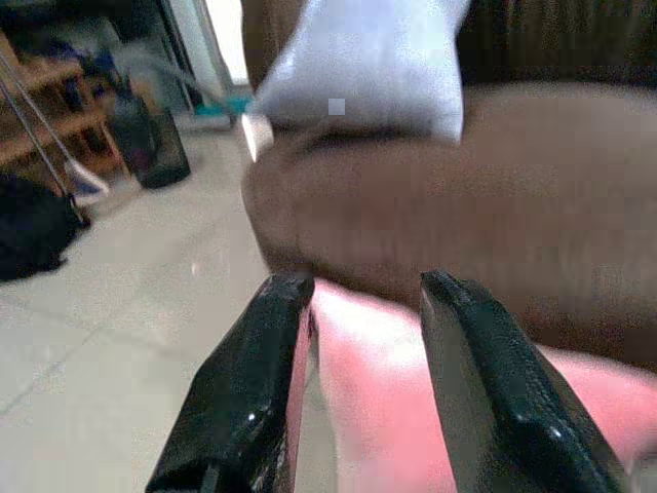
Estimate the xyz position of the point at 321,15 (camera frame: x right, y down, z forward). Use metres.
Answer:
(-0.015, -0.287, 0.515)

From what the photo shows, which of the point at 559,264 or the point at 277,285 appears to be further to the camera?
the point at 559,264

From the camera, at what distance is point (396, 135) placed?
1.706 ft

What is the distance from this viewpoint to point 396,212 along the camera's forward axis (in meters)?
0.43

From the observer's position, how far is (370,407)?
338 millimetres

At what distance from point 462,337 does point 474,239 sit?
33.4cm

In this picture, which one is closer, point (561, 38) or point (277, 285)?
point (277, 285)

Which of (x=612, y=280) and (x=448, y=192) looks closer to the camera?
(x=612, y=280)

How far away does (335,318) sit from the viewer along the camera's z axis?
37.1 cm

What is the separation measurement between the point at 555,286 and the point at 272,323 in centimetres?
34.4

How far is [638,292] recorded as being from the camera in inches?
13.22

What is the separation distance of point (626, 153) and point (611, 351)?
0.672 ft

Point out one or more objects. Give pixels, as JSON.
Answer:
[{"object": "pillow", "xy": [410, 412]}]

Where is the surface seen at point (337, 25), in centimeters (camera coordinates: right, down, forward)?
(0.4, -26.6, 49.7)

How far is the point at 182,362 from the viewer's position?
82.8cm

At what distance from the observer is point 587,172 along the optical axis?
16.08 inches

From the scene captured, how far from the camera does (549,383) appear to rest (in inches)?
2.39
